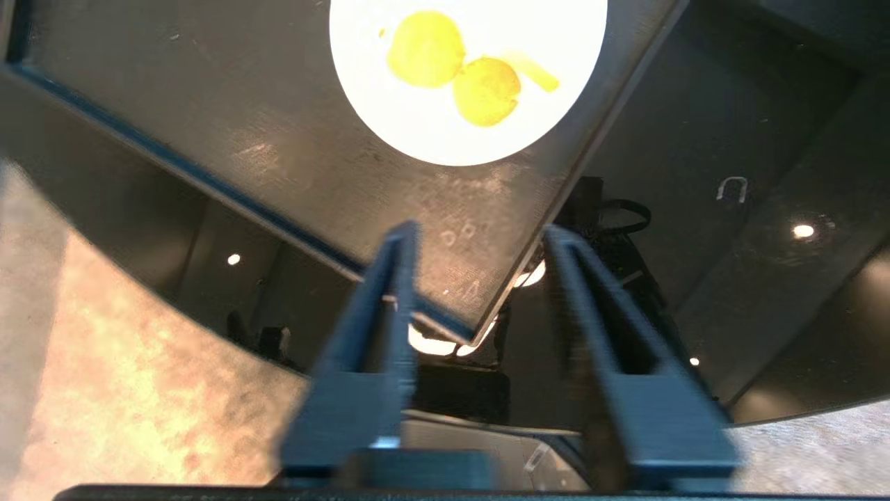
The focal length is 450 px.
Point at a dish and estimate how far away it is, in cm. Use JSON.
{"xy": [445, 131], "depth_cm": 22.8}
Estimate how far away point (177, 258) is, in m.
0.315
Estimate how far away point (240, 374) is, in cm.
87.8
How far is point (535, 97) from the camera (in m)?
0.224
